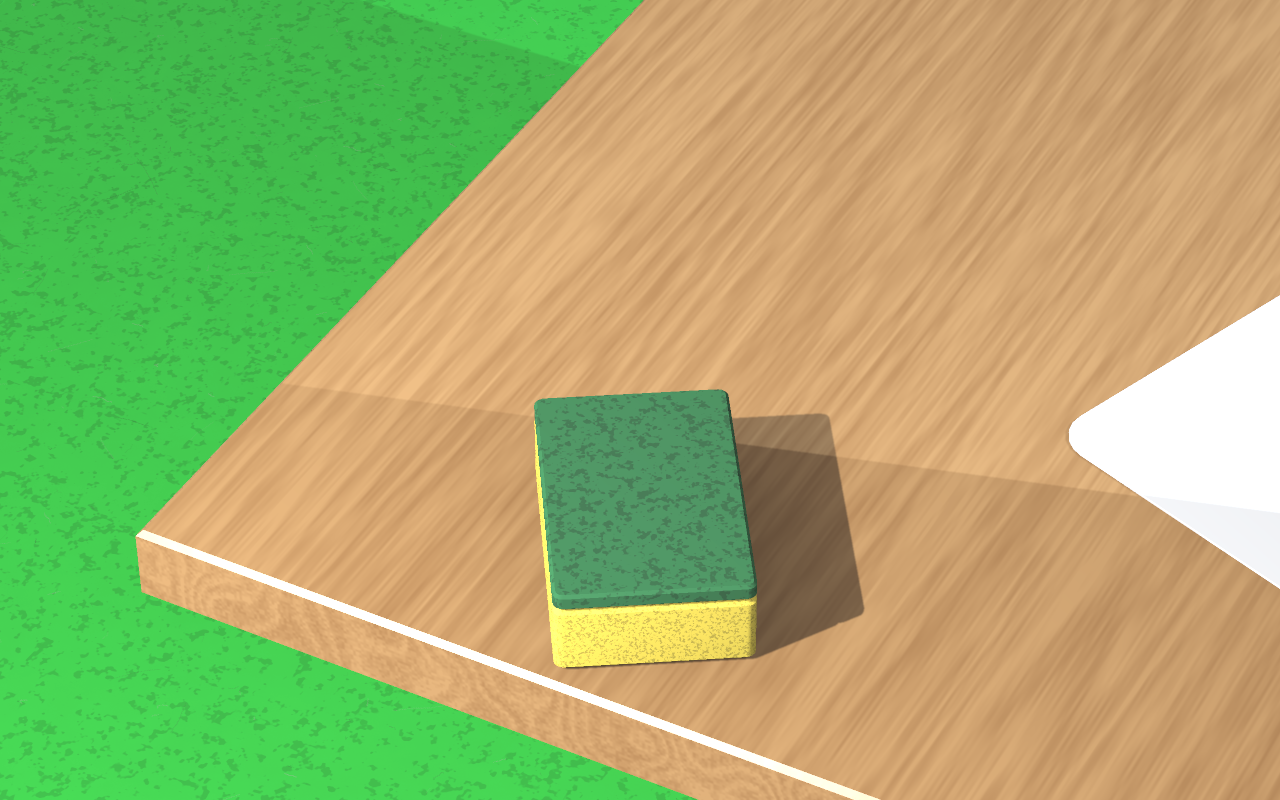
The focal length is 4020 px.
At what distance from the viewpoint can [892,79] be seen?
1.531 meters

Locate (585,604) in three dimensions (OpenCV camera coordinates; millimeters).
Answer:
(-17, 64, 1259)

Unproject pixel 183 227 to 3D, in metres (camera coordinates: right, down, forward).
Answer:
(-0.323, -0.122, 2.844)

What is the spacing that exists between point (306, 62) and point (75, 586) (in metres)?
0.594

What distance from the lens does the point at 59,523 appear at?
102.29 inches

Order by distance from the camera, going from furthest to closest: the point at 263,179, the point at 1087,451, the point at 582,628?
the point at 263,179
the point at 1087,451
the point at 582,628

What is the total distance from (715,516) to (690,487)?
0.016 metres

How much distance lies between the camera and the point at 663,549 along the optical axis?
4.180 ft

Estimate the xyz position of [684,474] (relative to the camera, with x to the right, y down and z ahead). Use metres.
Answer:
(0.014, 0.024, 1.302)

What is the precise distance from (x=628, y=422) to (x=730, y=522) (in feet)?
0.196

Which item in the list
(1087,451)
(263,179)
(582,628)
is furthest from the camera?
(263,179)

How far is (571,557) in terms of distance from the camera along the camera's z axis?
4.171 ft

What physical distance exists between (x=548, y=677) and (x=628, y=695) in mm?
27

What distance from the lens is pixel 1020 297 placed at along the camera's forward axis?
4.679 ft

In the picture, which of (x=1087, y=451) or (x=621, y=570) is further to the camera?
(x=1087, y=451)

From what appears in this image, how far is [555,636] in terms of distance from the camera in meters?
1.269

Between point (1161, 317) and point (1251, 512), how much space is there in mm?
108

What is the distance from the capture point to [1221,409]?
1376 millimetres

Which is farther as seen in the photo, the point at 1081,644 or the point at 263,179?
the point at 263,179

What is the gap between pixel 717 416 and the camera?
132.5cm

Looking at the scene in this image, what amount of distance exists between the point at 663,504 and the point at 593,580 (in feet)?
0.140

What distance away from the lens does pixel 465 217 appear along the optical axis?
1464 millimetres
